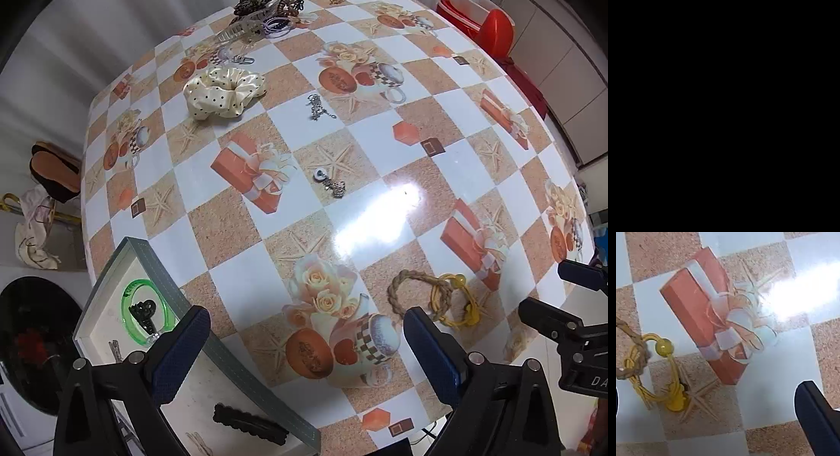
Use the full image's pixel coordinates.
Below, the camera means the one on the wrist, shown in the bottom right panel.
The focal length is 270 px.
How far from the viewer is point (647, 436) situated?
20.8 cm

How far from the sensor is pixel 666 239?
201mm

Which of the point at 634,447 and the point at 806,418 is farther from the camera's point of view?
the point at 634,447

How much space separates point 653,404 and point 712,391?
1.98 inches

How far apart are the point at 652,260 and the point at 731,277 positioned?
0.07m

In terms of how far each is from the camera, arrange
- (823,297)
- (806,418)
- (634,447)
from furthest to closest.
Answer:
(634,447)
(823,297)
(806,418)

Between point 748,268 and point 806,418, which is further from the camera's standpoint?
point 748,268

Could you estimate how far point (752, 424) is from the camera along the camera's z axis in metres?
0.20

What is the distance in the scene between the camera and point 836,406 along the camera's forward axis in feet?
0.61

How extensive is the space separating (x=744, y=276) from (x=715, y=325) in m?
0.04

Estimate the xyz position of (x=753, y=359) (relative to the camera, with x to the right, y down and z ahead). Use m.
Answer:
(0.019, 0.012, 0.195)

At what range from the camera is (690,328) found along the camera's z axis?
7.92 inches

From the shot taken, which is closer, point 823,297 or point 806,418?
point 806,418

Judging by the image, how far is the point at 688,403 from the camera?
0.665 ft

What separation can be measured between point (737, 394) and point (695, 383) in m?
0.03

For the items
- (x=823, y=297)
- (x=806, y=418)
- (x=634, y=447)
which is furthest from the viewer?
(x=634, y=447)

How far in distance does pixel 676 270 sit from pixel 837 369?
14.6 cm

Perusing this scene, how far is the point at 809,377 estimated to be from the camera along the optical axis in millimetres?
190

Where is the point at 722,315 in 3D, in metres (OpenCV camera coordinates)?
(-0.004, -0.021, 0.197)

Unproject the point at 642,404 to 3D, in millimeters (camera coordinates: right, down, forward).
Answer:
(-70, 51, 208)

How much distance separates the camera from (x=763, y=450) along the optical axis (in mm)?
195

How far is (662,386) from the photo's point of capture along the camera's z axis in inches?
8.07

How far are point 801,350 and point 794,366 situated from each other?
13 millimetres
